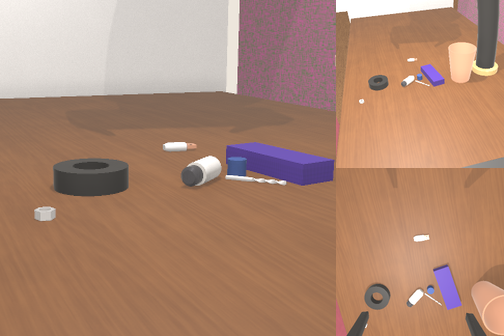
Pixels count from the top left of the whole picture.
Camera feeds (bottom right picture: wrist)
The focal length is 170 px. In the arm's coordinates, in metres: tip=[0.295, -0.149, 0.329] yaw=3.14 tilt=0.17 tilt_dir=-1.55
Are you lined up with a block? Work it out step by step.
Block: pixel (447, 287)
Where the gripper would land: (417, 254)
Gap right in the picture ≈ 0.075 m
Gap up in the picture ≈ -0.080 m
Picture right, in the arm's axes = (cos(yaw), sin(yaw)) = (cos(3.14), sin(3.14)) = (-1.000, 0.002)
Picture up, in the arm's axes = (-sin(yaw), cos(yaw)) = (-0.002, -1.000)
Move = gap right × picture right + gap up × picture up = 0.075 × (-1.000, 0.002) + (-0.080) × (-0.002, -1.000) = (-0.075, 0.080) m
Goal = tip + move = (0.295, -0.149) + (-0.075, 0.080) = (0.220, -0.069) m
Length of the move = √((-0.075)² + 0.080²) = 0.110 m
Lined up (within 0.02 m)? 0.110 ≥ 0.02, so no
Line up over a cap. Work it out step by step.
Cap: pixel (430, 289)
Where the gripper would land: (417, 254)
Gap right in the picture ≈ 0.032 m
Gap up in the picture ≈ -0.090 m
Picture right, in the arm's axes = (cos(yaw), sin(yaw)) = (cos(3.14), sin(3.14)) = (-1.000, 0.002)
Picture up, in the arm's axes = (-sin(yaw), cos(yaw)) = (-0.002, -1.000)
Move = gap right × picture right + gap up × picture up = 0.032 × (-1.000, 0.002) + (-0.090) × (-0.002, -1.000) = (-0.032, 0.090) m
Goal = tip + move = (0.295, -0.149) + (-0.032, 0.090) = (0.263, -0.059) m
Length of the move = √((-0.032)² + 0.090²) = 0.096 m
Lined up before the move (within 0.02 m)? 0.096 ≥ 0.02, so no
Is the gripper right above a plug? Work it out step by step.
Plug: pixel (421, 238)
Where the gripper would land: (417, 254)
Gap right in the picture ≈ 0.007 m
Gap up in the picture ≈ 0.041 m
Picture right, in the arm's axes = (cos(yaw), sin(yaw)) = (cos(3.14), sin(3.14)) = (-1.000, 0.002)
Picture up, in the arm's axes = (-sin(yaw), cos(yaw)) = (-0.002, -1.000)
Move = gap right × picture right + gap up × picture up = 0.007 × (-1.000, 0.002) + 0.041 × (-0.002, -1.000) = (-0.007, -0.041) m
Goal = tip + move = (0.295, -0.149) + (-0.007, -0.041) = (0.288, -0.190) m
Length of the move = √((-0.007)² + (-0.041)²) = 0.042 m
Lined up (within 0.02 m)? 0.042 ≥ 0.02, so no
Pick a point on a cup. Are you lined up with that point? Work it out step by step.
Cup: pixel (499, 310)
Where the gripper would land: (417, 254)
Gap right in the picture ≈ 0.193 m
Gap up in the picture ≈ -0.125 m
Picture right, in the arm's axes = (cos(yaw), sin(yaw)) = (cos(3.14), sin(3.14)) = (-1.000, 0.002)
Picture up, in the arm's axes = (-sin(yaw), cos(yaw)) = (-0.002, -1.000)
Move = gap right × picture right + gap up × picture up = 0.193 × (-1.000, 0.002) + (-0.125) × (-0.002, -1.000) = (-0.193, 0.125) m
Goal = tip + move = (0.295, -0.149) + (-0.193, 0.125) = (0.102, -0.024) m
Length of the move = √((-0.193)² + 0.125²) = 0.230 m
Lined up (within 0.02 m)? 0.230 ≥ 0.02, so no
